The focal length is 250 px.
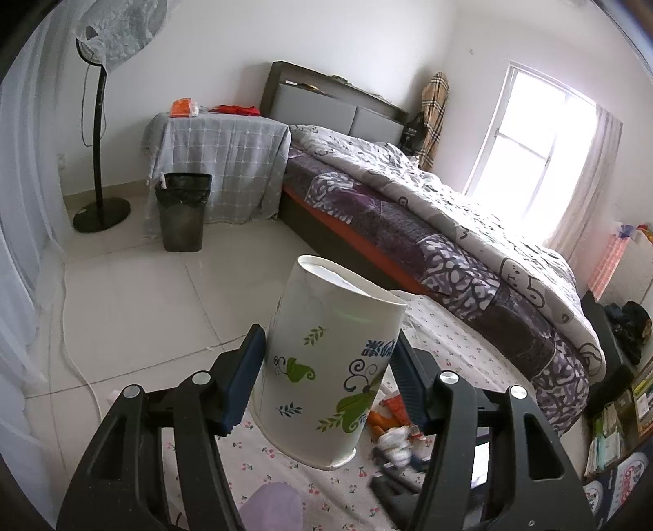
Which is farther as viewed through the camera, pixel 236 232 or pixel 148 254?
pixel 236 232

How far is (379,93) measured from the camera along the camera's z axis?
5.986ft

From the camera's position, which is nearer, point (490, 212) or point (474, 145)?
point (490, 212)

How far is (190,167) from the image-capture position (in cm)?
92.0

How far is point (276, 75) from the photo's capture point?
1.204 metres

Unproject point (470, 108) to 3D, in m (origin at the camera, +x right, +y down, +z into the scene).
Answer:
(1.579, -1.742, 2.008)

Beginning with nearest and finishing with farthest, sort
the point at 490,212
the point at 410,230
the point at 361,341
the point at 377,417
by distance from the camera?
the point at 361,341
the point at 377,417
the point at 410,230
the point at 490,212

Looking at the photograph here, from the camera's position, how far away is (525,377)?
497mm

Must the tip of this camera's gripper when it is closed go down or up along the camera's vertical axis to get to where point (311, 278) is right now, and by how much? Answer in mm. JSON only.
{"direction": "up", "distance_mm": 31}

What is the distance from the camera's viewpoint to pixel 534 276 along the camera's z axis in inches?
24.63

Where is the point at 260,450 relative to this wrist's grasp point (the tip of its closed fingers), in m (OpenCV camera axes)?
(-0.085, 0.204, 0.128)

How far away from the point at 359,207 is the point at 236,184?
617mm

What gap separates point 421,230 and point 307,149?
34.04 inches

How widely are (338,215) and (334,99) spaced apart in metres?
1.138

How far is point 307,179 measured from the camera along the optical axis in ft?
3.641

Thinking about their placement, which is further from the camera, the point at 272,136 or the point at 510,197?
the point at 510,197

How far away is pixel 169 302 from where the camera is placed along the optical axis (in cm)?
70.6

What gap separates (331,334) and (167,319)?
2.491 feet

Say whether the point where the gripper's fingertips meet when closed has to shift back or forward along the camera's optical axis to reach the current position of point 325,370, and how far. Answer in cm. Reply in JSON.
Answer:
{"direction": "back", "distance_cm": 4.4}

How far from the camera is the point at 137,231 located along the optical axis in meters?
0.925

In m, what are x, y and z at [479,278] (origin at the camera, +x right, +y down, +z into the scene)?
(0.463, 0.032, 0.661)

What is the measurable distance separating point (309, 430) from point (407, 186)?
3.455ft

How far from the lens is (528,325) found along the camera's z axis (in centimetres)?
52.7

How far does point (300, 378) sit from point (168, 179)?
1085mm

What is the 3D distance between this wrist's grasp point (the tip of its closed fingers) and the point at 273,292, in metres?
0.799

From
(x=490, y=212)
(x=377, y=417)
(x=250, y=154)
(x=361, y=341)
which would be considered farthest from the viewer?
(x=490, y=212)

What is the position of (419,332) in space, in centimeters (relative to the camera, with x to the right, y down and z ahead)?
(20.7, 14.4, 52.2)
